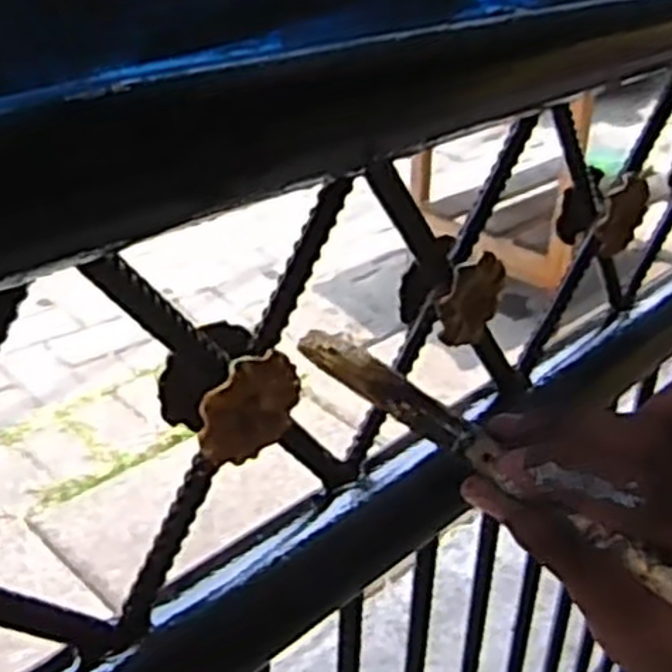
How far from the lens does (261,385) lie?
0.308 meters

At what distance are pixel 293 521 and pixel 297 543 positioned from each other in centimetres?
1.2

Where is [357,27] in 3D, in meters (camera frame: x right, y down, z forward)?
(0.006, -0.085, 0.264)

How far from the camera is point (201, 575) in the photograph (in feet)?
1.143

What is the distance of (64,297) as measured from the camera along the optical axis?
204.7cm

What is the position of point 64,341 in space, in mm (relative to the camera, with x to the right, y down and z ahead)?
(-551, 16, 1914)

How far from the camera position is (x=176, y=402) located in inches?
12.56

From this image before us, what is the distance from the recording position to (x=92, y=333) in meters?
1.932

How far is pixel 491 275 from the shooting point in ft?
1.263

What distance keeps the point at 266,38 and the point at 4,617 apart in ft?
0.608

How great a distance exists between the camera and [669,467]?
268mm

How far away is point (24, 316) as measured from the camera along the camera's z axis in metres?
2.017

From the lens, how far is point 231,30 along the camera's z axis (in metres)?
0.231

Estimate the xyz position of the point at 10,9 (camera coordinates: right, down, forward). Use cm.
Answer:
(-6.3, -6.3, 18.9)

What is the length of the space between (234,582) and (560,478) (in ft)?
0.492
